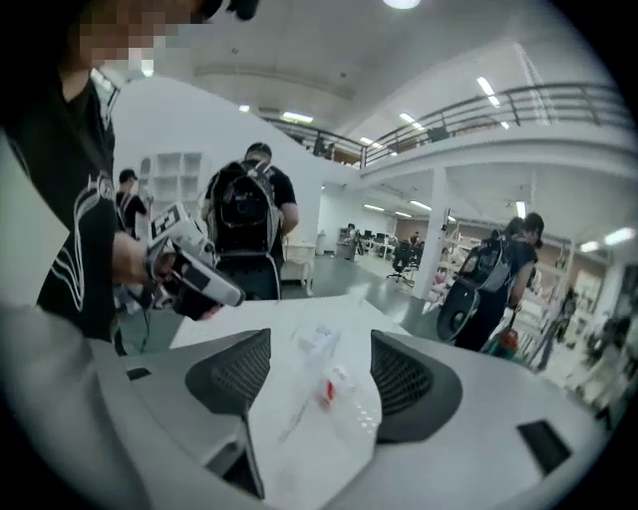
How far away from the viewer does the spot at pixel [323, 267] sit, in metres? About 3.643 metres.
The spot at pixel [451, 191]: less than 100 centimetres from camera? no
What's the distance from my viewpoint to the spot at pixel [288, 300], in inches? Estimated at 23.0 inches.
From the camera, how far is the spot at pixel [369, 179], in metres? The spot at pixel [369, 179] sits about 3.615 metres away.
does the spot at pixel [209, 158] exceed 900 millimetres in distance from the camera yes
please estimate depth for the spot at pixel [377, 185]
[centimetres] Somewhere near 397.6 centimetres.
